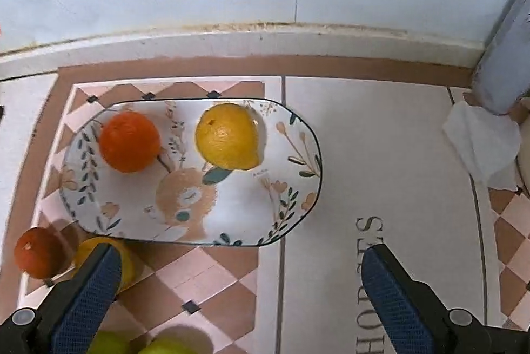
Question: Spin the picture a full turn in its own plane. Which side of the orange seen at (129, 143) is the lemon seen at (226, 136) on then, right or left?
[A] left [B] right
Answer: B

Question: Which side of the yellow fruit seen at (129, 263), left or right in the camera view, faces away from the lemon?
[A] right [B] left
Answer: B

Question: Suppose the right arm holds the lemon and the left arm holds the plate seen at (181, 200), each across its width. Which arm has its fingers closer together, right arm or left arm?
[A] right arm [B] left arm
Answer: A

Question: To put the plate seen at (181, 200) at the image centre by turning the camera, should the camera turn left or right?
[A] right [B] left
Answer: B

